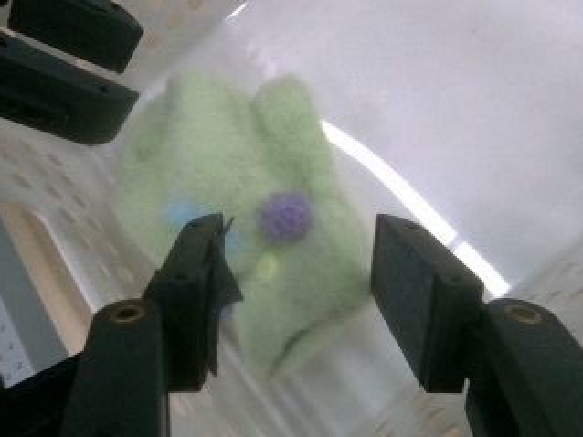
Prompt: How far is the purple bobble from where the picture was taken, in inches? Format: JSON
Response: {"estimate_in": 4.9}

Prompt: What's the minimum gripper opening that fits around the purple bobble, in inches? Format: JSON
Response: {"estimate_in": 0.7}

